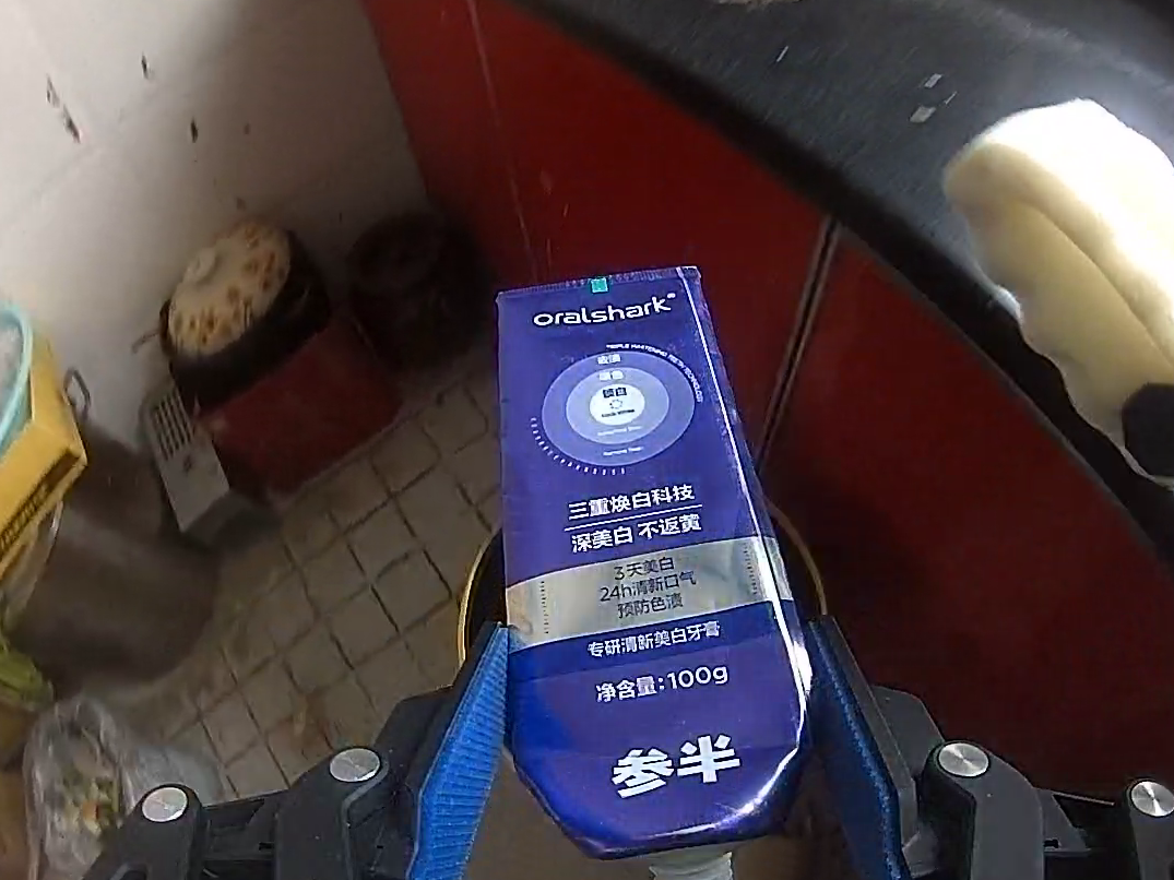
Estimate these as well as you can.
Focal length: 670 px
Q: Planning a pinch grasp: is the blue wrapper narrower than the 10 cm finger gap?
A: yes
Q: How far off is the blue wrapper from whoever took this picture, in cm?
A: 10.9 cm
